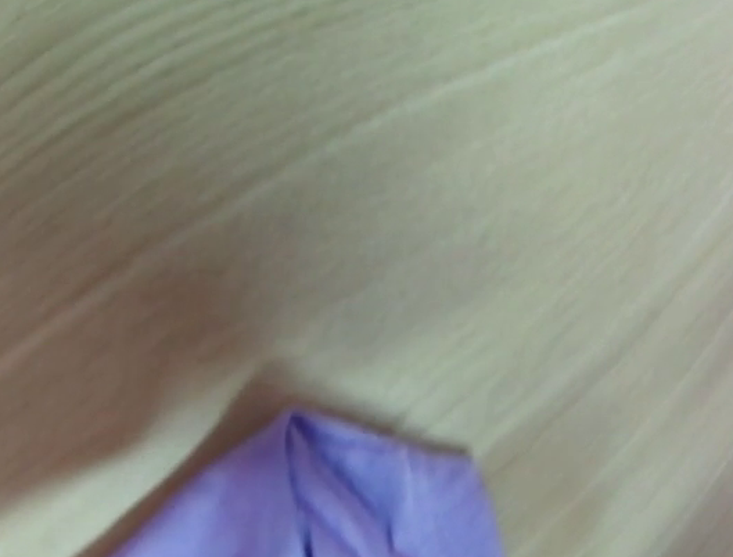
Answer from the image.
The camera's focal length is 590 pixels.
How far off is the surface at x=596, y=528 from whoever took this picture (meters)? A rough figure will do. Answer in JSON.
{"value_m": 0.16}

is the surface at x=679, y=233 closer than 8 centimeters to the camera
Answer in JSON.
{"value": false}

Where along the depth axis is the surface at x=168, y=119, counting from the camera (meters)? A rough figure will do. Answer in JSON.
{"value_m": 0.11}

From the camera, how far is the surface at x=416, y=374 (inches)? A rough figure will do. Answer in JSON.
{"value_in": 5}

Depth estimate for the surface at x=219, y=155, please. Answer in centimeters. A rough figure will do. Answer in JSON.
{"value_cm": 11}

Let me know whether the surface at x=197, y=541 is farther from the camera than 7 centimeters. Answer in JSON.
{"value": true}

